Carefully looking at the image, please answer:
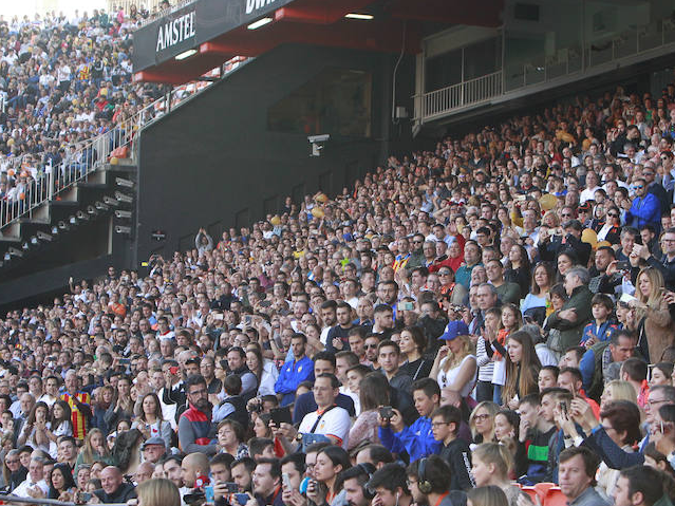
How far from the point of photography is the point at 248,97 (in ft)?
93.6

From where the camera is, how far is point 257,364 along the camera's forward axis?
13.2 m

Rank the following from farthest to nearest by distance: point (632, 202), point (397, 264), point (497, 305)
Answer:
point (397, 264), point (632, 202), point (497, 305)

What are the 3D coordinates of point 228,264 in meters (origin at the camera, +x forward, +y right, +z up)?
(22.81, -2.02, -0.22)

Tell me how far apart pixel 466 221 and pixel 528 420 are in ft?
26.7

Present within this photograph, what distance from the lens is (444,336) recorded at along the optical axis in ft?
38.4

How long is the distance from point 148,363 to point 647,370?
1011cm

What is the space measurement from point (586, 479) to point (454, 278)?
24.8 feet

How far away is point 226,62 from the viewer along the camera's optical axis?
1140 inches

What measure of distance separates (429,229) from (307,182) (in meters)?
12.1

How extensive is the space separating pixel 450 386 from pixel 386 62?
1929 cm

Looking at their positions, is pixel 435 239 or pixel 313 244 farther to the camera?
pixel 313 244

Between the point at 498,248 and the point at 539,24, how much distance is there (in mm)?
11458

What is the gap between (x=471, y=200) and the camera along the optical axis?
1785cm

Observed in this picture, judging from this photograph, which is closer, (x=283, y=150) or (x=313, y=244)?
(x=313, y=244)

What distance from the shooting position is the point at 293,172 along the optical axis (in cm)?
2887

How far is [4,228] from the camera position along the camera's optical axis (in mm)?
29100

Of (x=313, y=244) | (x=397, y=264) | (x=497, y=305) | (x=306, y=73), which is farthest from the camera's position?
(x=306, y=73)

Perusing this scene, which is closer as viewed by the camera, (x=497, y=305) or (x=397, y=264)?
(x=497, y=305)

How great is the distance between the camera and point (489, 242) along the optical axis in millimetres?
13610

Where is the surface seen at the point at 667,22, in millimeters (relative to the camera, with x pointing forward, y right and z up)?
(20655, 5579, 3899)

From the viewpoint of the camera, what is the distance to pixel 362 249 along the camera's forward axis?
17.3m

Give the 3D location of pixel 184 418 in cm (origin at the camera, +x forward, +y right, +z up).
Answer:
(1201, -149, -162)
